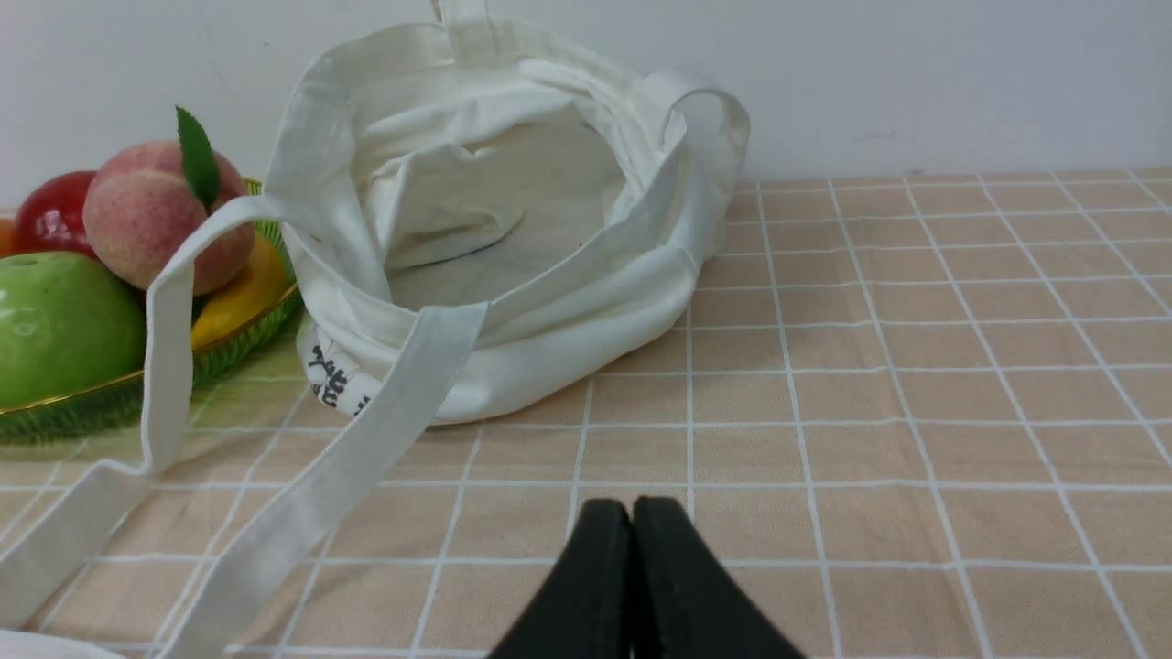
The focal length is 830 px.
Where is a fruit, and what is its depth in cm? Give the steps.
Position in the image: (70, 317)
Edge pixels: (73, 253), (73, 393)
Apparent span = 393 - 253 = 140 px
True span ≈ 7.0 cm
Depth = focal length · true span / apparent span = 830 · 7.0 / 140 = 41.5 cm
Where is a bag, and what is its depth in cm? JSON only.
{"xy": [498, 193], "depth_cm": 53.1}
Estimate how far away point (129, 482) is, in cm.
37.6
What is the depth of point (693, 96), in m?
0.430
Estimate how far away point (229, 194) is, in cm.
43.6
